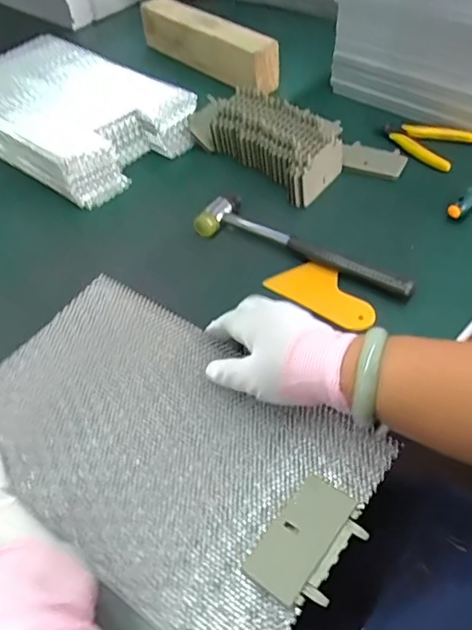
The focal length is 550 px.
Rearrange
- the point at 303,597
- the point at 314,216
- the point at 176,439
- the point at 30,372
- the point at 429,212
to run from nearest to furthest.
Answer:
the point at 303,597, the point at 176,439, the point at 30,372, the point at 429,212, the point at 314,216

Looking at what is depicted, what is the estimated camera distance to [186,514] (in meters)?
0.391

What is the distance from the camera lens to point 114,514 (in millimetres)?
398

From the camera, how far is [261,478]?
0.405m

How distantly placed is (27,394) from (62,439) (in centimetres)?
6.0

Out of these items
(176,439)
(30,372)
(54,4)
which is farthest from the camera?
(54,4)

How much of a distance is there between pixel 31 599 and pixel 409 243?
0.569m

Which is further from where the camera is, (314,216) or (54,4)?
(54,4)

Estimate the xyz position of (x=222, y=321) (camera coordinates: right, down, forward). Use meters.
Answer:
(-0.011, 0.006, 0.457)

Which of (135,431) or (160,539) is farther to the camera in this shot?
(135,431)

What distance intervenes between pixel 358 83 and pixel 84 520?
2.104 ft

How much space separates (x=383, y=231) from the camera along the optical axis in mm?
684

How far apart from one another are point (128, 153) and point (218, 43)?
0.230 meters

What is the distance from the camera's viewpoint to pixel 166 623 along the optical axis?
344 millimetres

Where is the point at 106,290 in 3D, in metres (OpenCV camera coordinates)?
(-0.128, -0.024, 0.542)

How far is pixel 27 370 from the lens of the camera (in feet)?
1.621

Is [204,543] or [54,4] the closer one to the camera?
[204,543]

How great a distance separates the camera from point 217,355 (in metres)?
0.474

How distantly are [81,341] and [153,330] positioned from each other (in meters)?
0.068

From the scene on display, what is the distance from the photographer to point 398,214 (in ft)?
2.160

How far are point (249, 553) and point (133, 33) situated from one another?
992 millimetres

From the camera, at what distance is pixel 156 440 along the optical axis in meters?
0.434

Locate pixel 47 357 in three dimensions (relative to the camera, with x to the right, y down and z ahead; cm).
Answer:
(-17.2, 3.9, 50.1)
